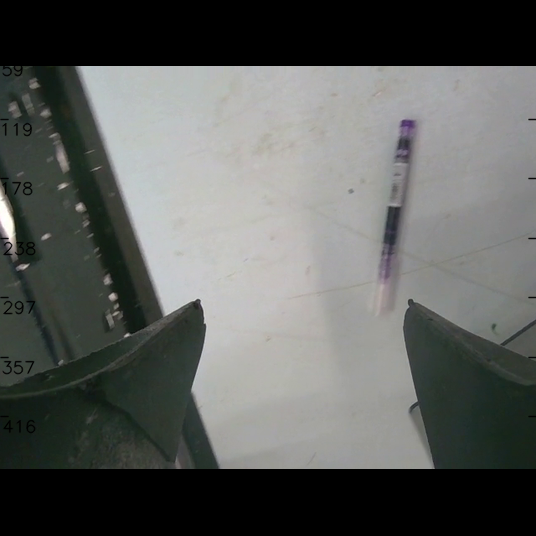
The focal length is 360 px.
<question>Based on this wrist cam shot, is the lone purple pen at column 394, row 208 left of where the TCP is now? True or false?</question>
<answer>false</answer>
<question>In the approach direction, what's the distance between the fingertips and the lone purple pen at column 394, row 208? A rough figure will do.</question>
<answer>113 millimetres</answer>
